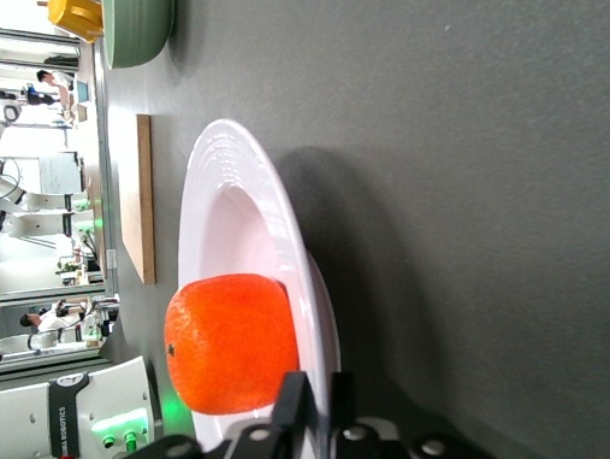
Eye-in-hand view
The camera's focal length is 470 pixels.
Compute the depth of point <319, 134> in camera coordinates.
=> 20.5 cm
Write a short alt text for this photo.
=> An orange fruit rests on a pale pinkish-white dish on a dark grey table, with a robot gripper in front of it.
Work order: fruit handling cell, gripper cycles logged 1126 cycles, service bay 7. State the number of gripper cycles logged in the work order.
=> 1126 cycles
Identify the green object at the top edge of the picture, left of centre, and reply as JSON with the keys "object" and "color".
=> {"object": "bowl", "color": "green"}
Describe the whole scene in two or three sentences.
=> The view is turned sideways and shows a dark grey tabletop holding an orange fruit on a pale dish, a wooden board, a green bowl and a yellow mug. Black gripper fingers reach in at the bottom edge, close to the fruit. In the background are white robot arms and people in a bright workspace.
